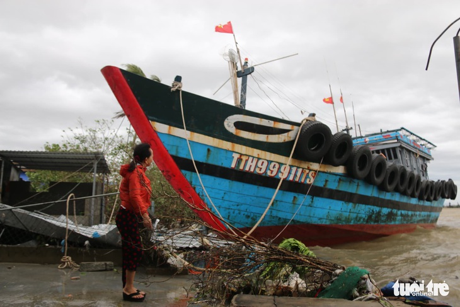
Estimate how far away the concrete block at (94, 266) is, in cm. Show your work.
Opposite edges: (79, 267), (114, 266)
Real size ~ 40.6 cm
Apparent size = sqrt((114 - 79)**2 + (267 - 266)**2) = 35 px
Focal length ~ 330 px
Distance = focal length * real size / apparent size = 330 * 40.6 / 35 = 382.8 cm
